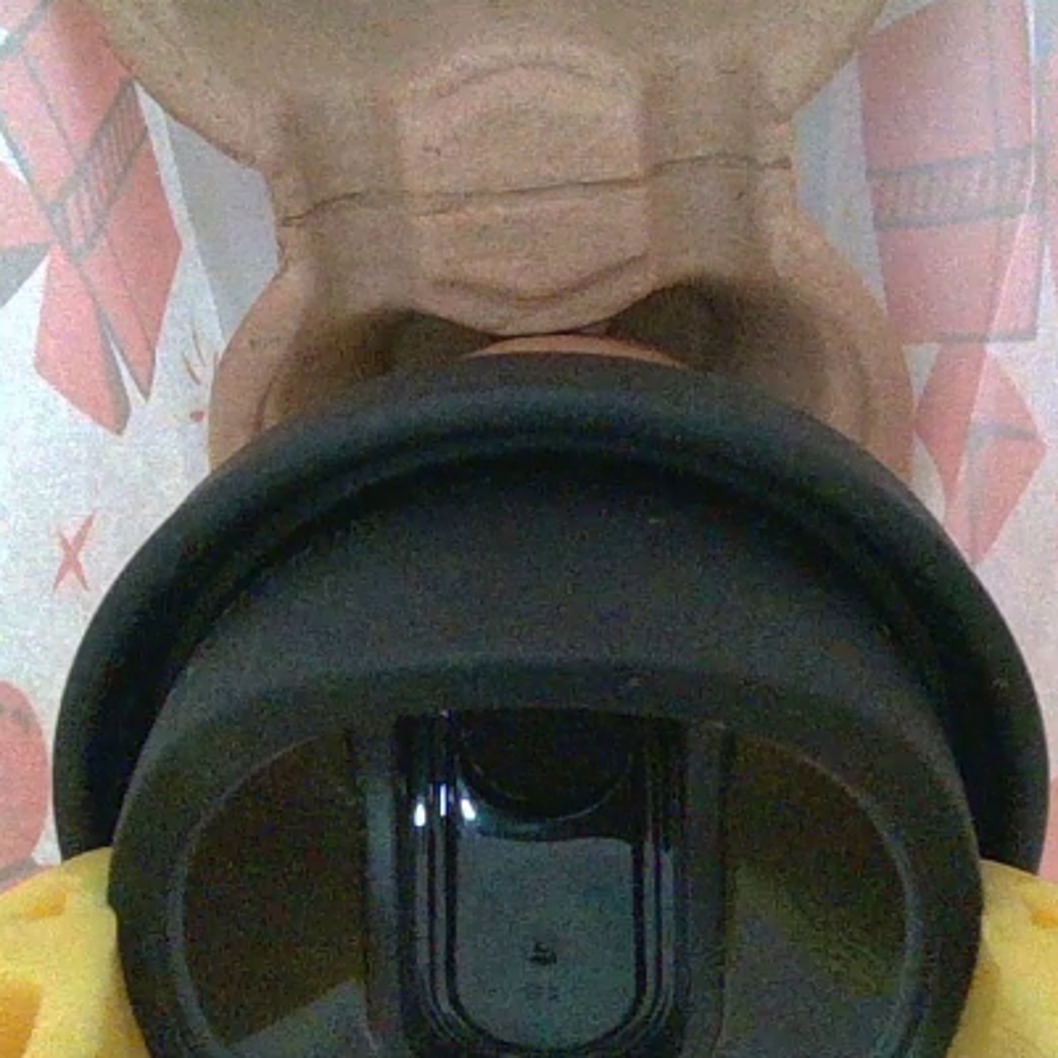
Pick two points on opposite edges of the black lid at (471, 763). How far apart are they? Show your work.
Actual size ≈ 8.6 cm
Opposite edges: (56, 763), (1043, 763)
Size in pixels = 1043 − 56 = 987 px
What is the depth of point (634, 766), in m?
0.079
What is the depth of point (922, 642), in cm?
8.6
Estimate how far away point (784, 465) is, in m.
0.079
